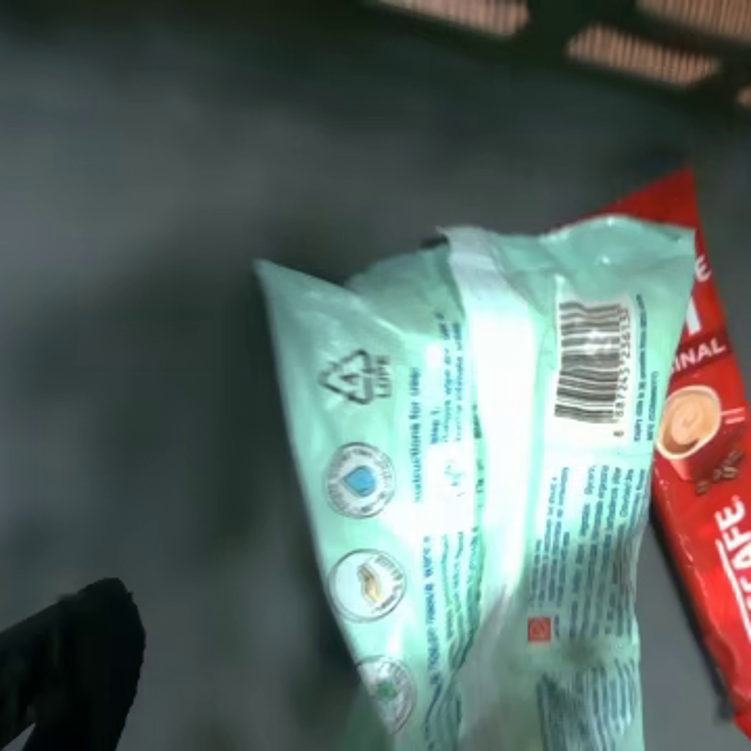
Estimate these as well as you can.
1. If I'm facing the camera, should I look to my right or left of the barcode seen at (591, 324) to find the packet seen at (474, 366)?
right
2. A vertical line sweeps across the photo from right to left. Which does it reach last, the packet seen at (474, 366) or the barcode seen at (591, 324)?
the packet
